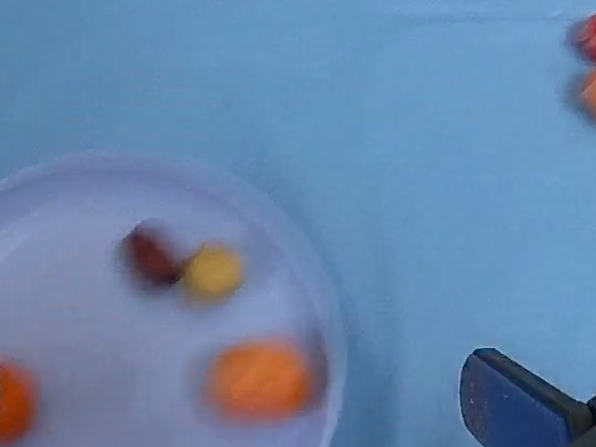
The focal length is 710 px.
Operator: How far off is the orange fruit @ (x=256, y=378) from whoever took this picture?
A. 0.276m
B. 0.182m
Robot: A
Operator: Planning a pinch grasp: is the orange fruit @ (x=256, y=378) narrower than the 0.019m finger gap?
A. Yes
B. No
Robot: B
